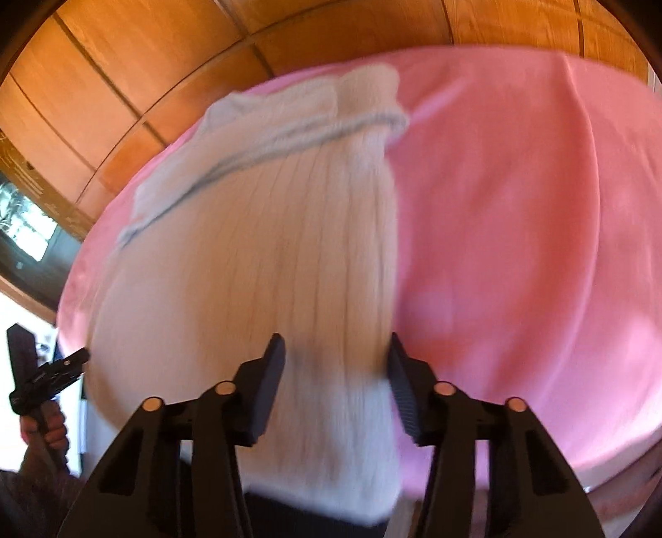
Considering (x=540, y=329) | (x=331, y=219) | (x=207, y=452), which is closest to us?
(x=207, y=452)

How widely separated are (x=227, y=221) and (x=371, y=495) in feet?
0.69

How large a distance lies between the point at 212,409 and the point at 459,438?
0.07 metres

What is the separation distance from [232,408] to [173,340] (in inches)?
5.29

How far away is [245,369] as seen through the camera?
0.287ft

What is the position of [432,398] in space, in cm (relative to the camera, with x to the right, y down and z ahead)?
(3.3, 4.1, 7.1)

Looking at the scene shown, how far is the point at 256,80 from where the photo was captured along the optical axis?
0.43m

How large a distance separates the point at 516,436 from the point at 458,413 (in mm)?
21

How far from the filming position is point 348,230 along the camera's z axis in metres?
0.14

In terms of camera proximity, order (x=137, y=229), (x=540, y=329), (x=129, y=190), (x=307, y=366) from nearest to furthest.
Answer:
(x=540, y=329) < (x=307, y=366) < (x=137, y=229) < (x=129, y=190)

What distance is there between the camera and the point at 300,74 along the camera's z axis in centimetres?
40.3

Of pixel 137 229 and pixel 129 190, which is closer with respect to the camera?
pixel 137 229

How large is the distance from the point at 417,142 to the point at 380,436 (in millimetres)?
189

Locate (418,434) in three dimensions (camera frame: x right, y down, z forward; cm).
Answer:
(2.6, 4.9, 6.3)

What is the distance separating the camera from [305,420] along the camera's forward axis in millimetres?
109

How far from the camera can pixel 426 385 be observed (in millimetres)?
77

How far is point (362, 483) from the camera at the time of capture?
88 mm

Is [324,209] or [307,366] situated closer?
[307,366]

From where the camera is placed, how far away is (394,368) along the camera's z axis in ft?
0.32

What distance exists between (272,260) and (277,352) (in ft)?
0.23

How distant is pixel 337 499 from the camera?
8.8 cm

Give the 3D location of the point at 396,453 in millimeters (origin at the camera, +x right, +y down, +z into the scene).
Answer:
(29, 83, 93)

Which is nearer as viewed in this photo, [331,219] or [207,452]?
[207,452]
